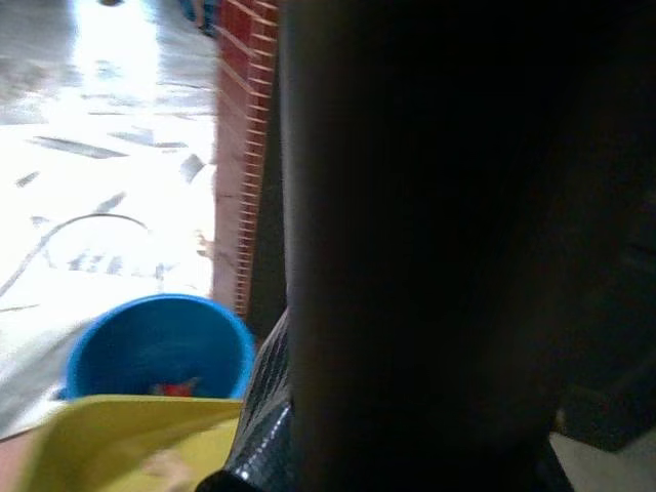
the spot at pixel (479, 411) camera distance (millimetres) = 68
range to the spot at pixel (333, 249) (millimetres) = 63
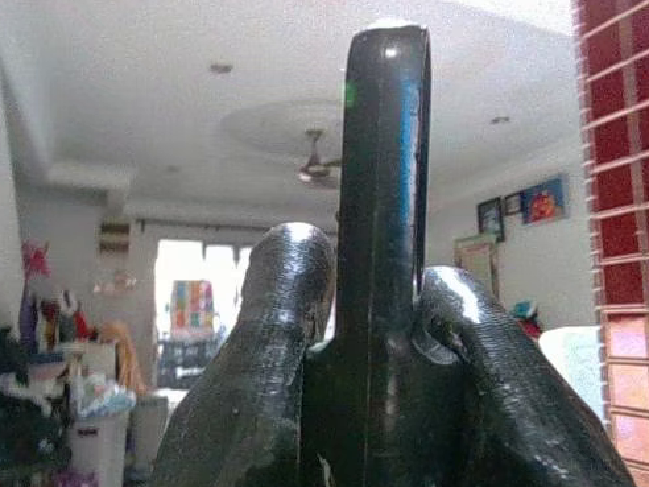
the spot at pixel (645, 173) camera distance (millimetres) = 502
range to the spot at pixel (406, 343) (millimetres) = 66
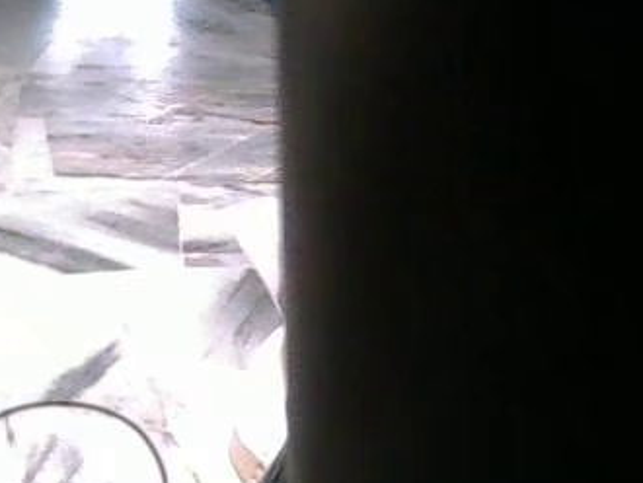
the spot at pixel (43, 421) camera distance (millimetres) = 1106
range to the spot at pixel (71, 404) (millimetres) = 1141
